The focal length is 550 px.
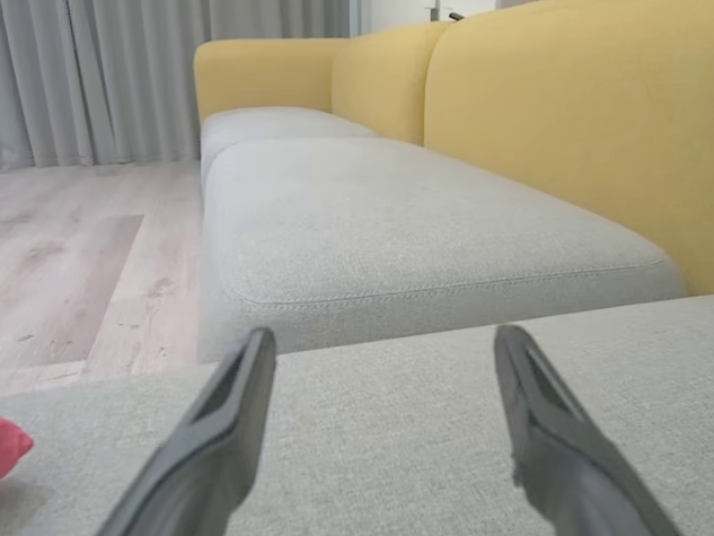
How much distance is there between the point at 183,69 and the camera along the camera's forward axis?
11.263 feet

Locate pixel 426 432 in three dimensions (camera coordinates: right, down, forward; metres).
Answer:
(0.033, 0.077, 0.251)

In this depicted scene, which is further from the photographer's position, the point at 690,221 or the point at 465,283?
the point at 690,221

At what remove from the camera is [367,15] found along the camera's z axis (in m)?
3.165

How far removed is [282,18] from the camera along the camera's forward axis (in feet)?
11.469

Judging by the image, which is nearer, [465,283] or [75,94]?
[465,283]

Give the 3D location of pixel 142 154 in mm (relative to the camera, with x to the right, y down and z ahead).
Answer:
(-1324, -704, 3508)

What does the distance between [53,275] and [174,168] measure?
5.708 feet

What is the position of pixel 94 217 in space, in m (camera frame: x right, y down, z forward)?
(-1.038, -0.199, 2.232)

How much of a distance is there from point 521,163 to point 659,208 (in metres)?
0.384

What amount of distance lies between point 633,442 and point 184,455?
223 millimetres

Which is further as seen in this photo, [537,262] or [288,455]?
[537,262]

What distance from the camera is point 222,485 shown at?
7.6cm

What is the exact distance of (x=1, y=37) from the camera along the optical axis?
314.2cm

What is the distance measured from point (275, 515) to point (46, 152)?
372.4 centimetres

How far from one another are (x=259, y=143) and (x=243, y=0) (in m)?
2.436

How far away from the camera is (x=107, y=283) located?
1534mm

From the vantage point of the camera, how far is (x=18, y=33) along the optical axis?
10.343 feet

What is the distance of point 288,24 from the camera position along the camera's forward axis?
3.503 meters

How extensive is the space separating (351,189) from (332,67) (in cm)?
206.5

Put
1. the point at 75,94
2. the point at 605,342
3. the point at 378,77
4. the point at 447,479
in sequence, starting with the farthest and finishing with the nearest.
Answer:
the point at 75,94 → the point at 378,77 → the point at 605,342 → the point at 447,479

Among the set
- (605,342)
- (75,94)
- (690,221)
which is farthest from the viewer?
(75,94)

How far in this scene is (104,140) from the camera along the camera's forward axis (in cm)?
343.5
